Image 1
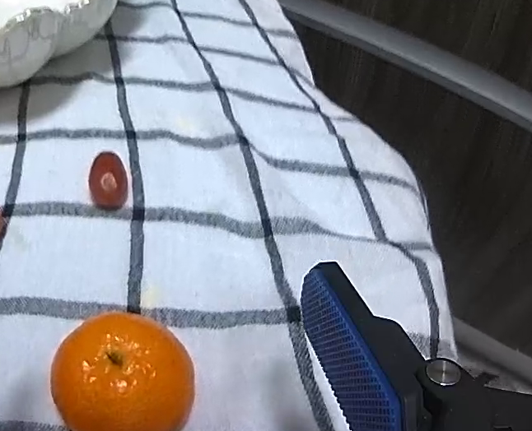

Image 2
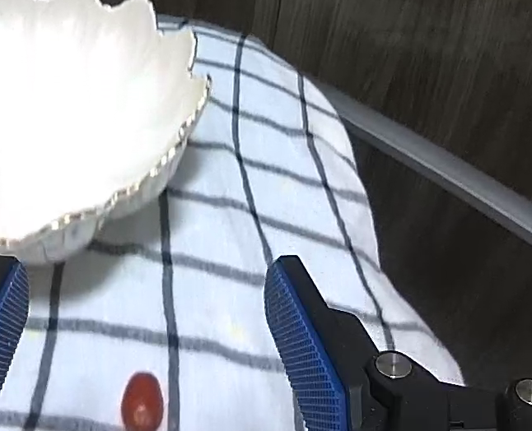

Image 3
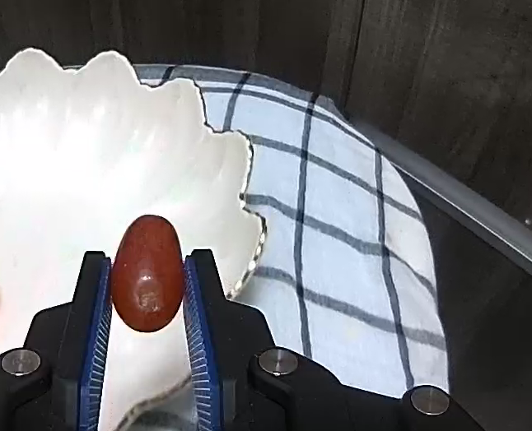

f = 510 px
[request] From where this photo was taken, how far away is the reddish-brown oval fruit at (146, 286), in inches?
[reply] 4.4 inches.
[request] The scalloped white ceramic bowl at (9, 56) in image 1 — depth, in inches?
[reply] 8.7 inches.
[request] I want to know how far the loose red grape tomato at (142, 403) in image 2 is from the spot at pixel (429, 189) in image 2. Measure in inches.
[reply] 15.1 inches.
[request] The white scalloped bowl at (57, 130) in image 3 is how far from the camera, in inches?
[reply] 12.7 inches.
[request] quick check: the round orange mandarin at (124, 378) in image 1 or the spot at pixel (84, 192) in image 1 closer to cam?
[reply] The round orange mandarin at (124, 378) in image 1.
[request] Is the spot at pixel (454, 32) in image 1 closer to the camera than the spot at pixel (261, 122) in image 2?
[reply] No.
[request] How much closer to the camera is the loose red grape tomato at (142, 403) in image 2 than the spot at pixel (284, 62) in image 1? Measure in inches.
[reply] 4.8 inches.
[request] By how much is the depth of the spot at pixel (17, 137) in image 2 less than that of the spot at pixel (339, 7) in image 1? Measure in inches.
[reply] 7.6 inches.
